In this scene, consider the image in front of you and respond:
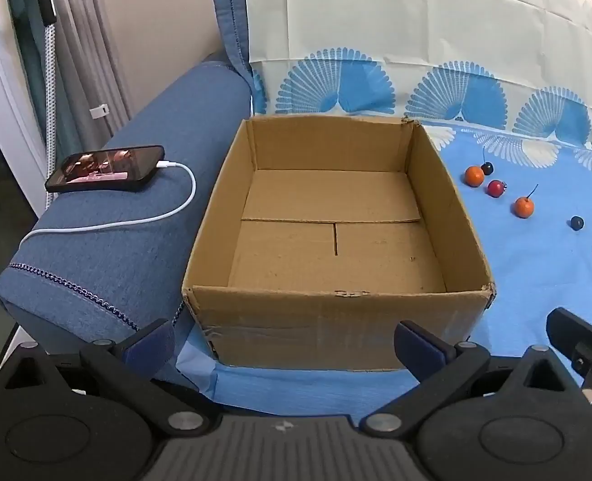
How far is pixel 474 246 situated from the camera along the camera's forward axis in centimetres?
30.3

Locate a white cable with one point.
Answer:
(193, 186)

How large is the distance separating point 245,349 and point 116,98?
36.74 inches

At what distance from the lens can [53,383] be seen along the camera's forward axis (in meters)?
0.061

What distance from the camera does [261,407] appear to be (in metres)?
0.322

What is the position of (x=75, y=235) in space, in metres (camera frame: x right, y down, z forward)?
(-0.223, -0.005, 0.289)

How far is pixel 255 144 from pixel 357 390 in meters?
0.403

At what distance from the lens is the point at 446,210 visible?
0.385 metres

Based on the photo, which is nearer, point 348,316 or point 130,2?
point 348,316

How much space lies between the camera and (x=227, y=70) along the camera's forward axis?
675 millimetres

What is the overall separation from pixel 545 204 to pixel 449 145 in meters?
0.241

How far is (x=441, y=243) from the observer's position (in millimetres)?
398

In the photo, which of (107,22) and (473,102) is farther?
(107,22)

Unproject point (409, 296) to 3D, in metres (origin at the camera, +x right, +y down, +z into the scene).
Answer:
(0.092, 0.045, 0.260)

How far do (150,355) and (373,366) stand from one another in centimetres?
28.2

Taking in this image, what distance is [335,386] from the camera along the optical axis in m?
0.336

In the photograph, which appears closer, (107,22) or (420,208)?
(420,208)

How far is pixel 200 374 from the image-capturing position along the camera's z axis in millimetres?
345
